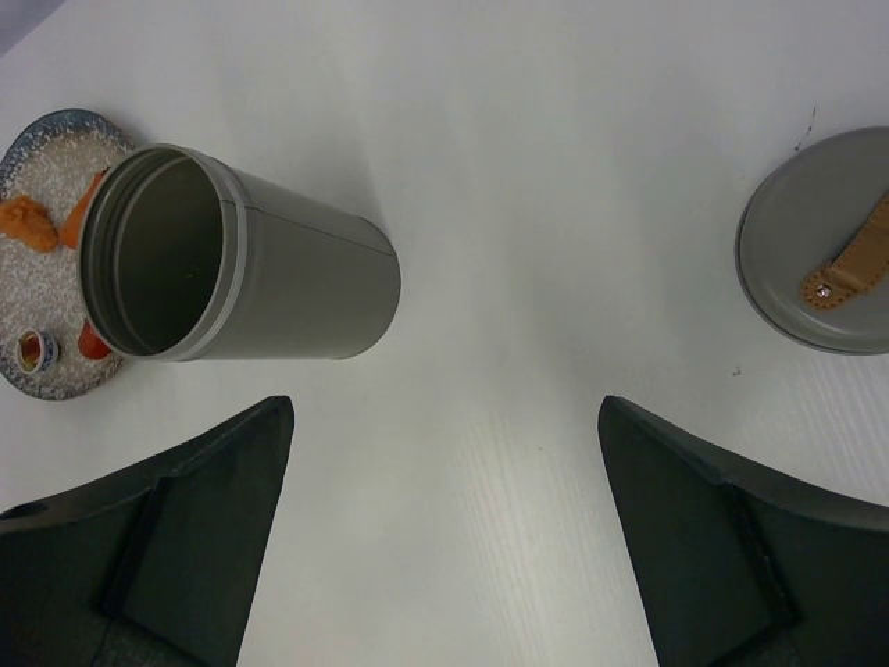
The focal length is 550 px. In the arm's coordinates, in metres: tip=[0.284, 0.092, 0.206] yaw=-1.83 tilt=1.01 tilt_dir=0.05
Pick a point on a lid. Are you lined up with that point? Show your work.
Lid: at (816, 200)
Spot straight below the gripper: (587, 390)
Error right in the image ≈ 0.116 m
Error up in the image ≈ 0.093 m
Image right, in the arm's axes = (cos(yaw), sin(yaw)) = (cos(-1.83), sin(-1.83)) = (-0.256, -0.967)
Image up, in the arm's axes = (-sin(yaw), cos(yaw)) = (0.967, -0.256)
Move = error right × image right + error up × image up = 0.116 × (-0.256, -0.967) + 0.093 × (0.967, -0.256) = (0.060, -0.136) m
Target = tip + move = (0.284, 0.092) + (0.060, -0.136) = (0.344, -0.044) m
Length of the move = √(0.060² + (-0.136)²) = 0.149 m
Lined up (within 0.02 m)? 0.149 ≥ 0.02, so no
